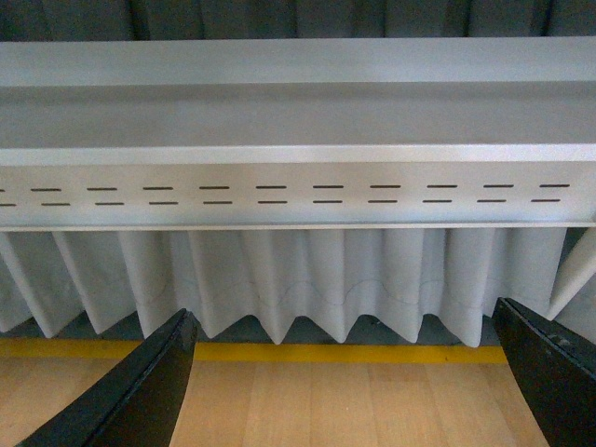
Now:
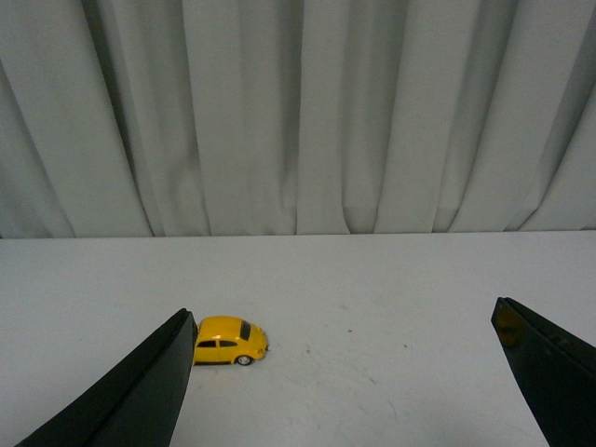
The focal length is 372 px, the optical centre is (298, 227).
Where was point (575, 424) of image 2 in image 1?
on the gripper
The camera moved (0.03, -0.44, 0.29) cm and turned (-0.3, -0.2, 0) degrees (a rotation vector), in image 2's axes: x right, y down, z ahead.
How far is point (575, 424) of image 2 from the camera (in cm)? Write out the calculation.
Same point in image 1: it moves with the camera, so can't triangulate
Depth by eye ≈ 7.5 cm
